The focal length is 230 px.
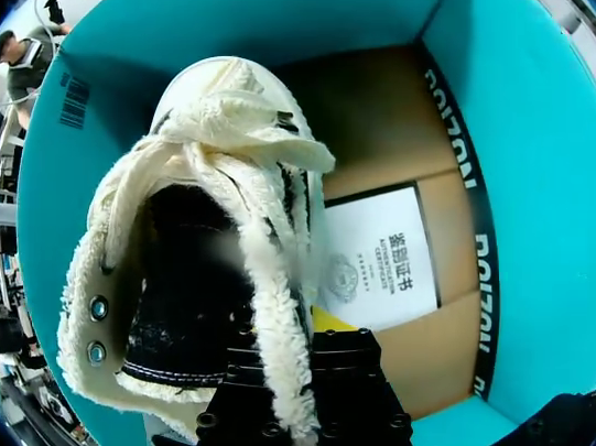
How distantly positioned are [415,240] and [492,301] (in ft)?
0.300

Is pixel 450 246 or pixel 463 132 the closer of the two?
pixel 463 132

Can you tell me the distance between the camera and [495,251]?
0.131 m

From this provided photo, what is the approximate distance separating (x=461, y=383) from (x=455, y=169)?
0.220 metres

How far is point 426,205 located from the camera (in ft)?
0.558

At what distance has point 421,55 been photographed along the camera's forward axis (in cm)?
15.7

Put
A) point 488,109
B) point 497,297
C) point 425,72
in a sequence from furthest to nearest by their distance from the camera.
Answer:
point 425,72 > point 497,297 > point 488,109

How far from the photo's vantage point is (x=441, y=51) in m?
0.129

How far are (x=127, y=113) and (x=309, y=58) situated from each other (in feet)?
0.551

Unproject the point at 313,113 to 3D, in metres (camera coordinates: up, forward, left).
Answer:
(0.092, 0.182, -0.013)

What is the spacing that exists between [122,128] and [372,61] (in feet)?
0.742

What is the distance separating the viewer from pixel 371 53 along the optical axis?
17.4 cm

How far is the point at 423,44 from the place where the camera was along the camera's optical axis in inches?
5.75

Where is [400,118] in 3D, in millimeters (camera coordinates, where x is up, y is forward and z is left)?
(91, 173, -88)

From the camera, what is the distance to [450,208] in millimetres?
166

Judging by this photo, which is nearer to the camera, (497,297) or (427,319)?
(497,297)

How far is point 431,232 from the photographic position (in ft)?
0.555

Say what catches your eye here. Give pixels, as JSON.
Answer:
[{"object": "shoe", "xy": [217, 140]}]
